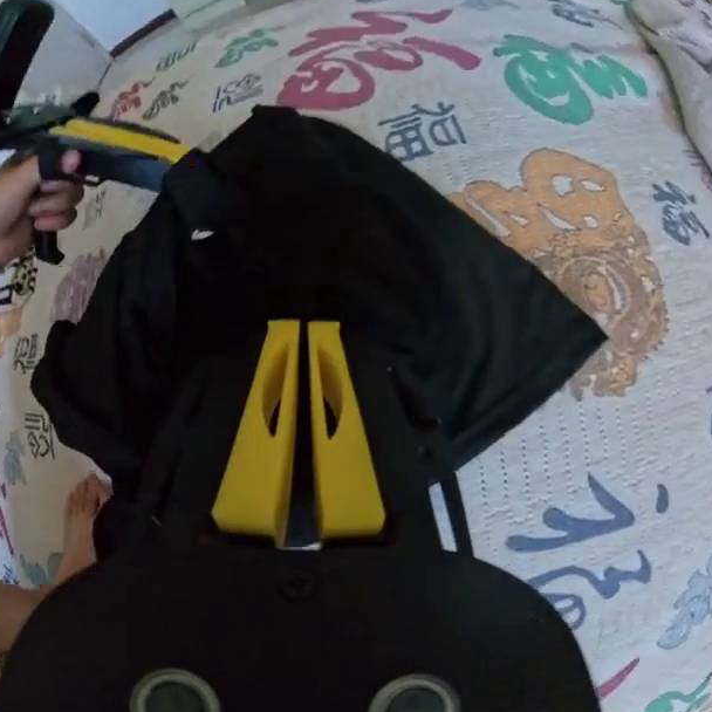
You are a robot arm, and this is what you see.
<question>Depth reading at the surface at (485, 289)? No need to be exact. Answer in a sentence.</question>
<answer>It's roughly 0.19 metres from the lens.</answer>
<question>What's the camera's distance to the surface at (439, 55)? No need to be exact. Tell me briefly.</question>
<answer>Depth: 0.23 metres.</answer>
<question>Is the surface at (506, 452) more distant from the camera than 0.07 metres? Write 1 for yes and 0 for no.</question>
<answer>1</answer>
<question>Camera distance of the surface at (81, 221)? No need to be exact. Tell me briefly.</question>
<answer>Close to 0.31 metres.</answer>
